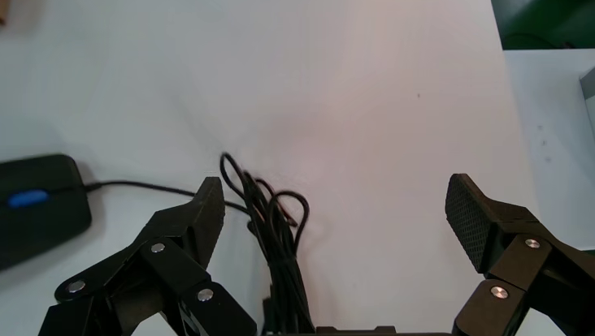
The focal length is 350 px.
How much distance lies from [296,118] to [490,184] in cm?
17.5

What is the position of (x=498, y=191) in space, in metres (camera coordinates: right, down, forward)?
(0.172, 0.021, 0.293)

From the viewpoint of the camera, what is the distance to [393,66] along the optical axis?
0.314m

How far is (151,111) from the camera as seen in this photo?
0.971 ft

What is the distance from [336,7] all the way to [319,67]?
0.066 metres

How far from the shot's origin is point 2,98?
11.70 inches

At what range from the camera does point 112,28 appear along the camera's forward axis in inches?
12.45

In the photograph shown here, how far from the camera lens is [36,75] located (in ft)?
0.999

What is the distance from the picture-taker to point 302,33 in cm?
32.0

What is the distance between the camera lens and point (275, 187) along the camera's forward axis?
283mm

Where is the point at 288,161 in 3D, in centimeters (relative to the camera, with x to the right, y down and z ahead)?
(-0.7, -0.5, 28.9)

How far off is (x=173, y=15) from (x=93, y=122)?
117 mm

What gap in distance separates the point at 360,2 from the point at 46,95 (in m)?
0.284

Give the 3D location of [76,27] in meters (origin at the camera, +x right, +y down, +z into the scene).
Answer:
(-0.194, -0.124, 0.318)

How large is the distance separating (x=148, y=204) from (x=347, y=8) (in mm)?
246

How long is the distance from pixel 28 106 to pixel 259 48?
19.4cm

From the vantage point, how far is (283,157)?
290 mm

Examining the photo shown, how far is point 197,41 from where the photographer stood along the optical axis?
314mm
